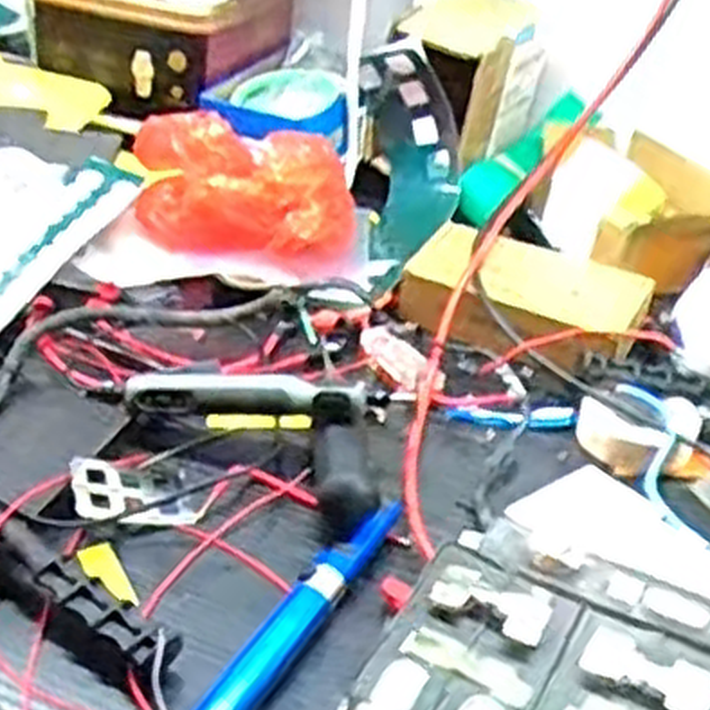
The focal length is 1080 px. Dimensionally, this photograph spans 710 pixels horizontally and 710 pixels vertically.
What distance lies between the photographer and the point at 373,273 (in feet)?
2.579

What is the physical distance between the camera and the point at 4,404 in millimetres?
605

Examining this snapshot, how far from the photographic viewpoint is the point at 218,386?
0.592 meters

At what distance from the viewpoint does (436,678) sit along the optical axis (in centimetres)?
36.1

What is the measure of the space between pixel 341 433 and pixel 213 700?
0.180m

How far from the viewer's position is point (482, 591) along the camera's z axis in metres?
0.389

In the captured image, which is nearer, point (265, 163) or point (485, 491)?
point (485, 491)

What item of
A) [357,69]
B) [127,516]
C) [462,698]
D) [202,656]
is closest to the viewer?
[462,698]

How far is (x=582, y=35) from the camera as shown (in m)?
1.057

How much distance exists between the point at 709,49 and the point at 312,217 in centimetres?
37.1

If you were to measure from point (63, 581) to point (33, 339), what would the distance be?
196 millimetres

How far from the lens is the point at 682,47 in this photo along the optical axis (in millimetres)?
874

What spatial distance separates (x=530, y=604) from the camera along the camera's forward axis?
1.283 ft

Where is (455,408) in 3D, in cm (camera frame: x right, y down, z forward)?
(6.1, 3.3, 66.3)

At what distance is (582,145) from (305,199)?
24.4cm

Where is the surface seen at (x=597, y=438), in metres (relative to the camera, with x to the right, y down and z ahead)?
(0.143, 0.050, 0.650)

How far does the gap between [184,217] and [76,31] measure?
0.823ft

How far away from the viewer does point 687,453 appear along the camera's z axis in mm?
637

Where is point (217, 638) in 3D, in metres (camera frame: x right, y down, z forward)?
(-0.066, 0.137, 0.514)

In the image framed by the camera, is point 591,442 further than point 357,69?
No

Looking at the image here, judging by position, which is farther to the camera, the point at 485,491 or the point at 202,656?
the point at 485,491

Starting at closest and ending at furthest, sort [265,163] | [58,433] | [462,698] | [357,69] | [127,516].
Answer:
[462,698], [127,516], [58,433], [265,163], [357,69]

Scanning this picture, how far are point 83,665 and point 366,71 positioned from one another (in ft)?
1.782
